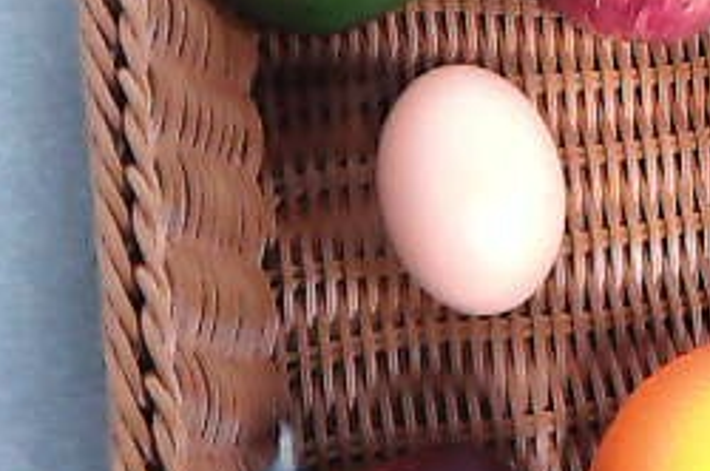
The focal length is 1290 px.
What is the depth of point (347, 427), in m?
0.307
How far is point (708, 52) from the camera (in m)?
0.361
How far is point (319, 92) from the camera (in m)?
0.331
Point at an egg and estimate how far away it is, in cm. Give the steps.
Position in the image: (470, 165)
Endpoints: (471, 66), (471, 313)
Size in pixels = 313 - 66 = 247 px
Physical size ≈ 5.8 cm
Depth = focal length * physical size / size in pixels = 1290 * 5.8 / 247 = 30.3 cm
